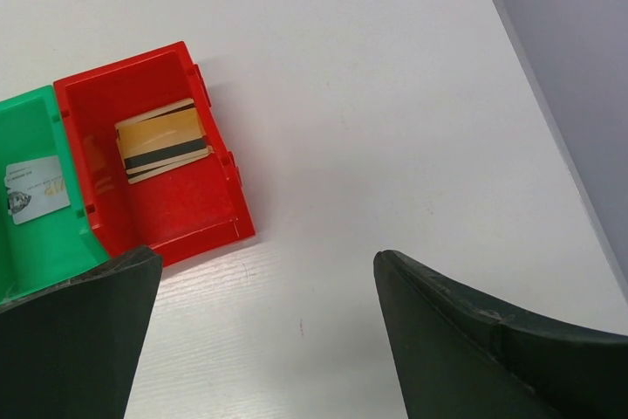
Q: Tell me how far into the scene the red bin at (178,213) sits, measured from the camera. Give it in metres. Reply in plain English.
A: The red bin at (178,213) sits about 0.370 meters away.
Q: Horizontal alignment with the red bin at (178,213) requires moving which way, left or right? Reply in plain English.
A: For the red bin at (178,213), it's left.
